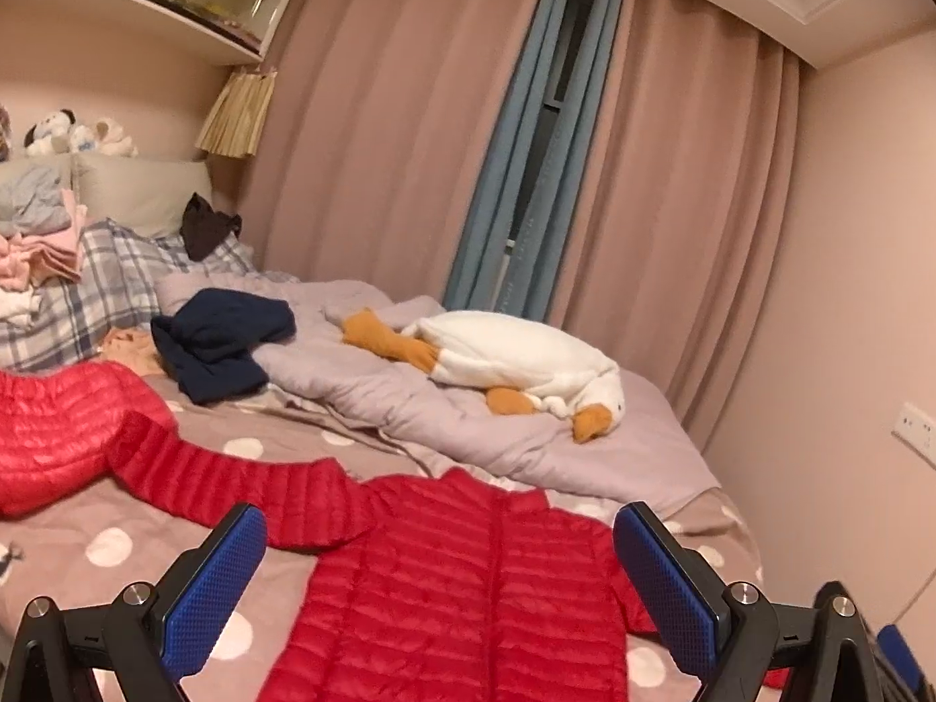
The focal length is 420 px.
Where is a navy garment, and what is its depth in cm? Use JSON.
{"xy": [203, 345], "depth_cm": 80.2}
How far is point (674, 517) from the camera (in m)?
0.758
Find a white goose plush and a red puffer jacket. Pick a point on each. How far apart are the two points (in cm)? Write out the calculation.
White goose plush: pixel (529, 366), depth: about 97.5 cm
Red puffer jacket: pixel (453, 654), depth: about 38.4 cm
Gap in the image plane: about 38.9 cm
Depth gap = 97.5 - 38.4 = 59.1 cm
Straight-line distance = sqrt(gap in the image plane^2 + depth gap^2) = sqrt(38.9^2 + 59.1^2) = 70.8 cm
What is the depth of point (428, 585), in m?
0.480
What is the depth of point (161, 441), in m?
0.528
